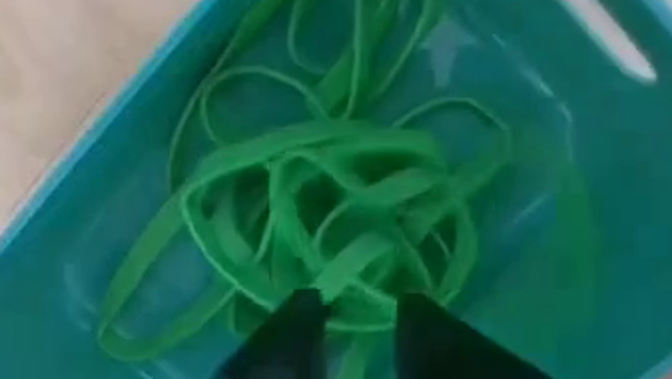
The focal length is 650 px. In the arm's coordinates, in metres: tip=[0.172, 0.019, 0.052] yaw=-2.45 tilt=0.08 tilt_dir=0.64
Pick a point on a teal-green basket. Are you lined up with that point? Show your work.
Teal-green basket: at (671, 270)
Going straight down, the gripper lands at: (363, 224)
Error right in the picture ≈ 0.056 m
Error up in the picture ≈ 0.004 m
Picture right, in the arm's axes = (cos(yaw), sin(yaw)) = (cos(-2.45), sin(-2.45)) = (-0.770, -0.638)
Picture up, in the arm's axes = (-sin(yaw), cos(yaw)) = (0.638, -0.770)
Move = error right × picture right + error up × picture up = 0.056 × (-0.770, -0.638) + 0.004 × (0.638, -0.770) = (-0.041, -0.039) m
Target = tip + move = (0.172, 0.019) + (-0.041, -0.039) = (0.131, -0.020) m
Distance to move = √((-0.041)² + (-0.039)²) = 0.057 m
Lined up (within 0.02 m)? 0.057 ≥ 0.02, so no
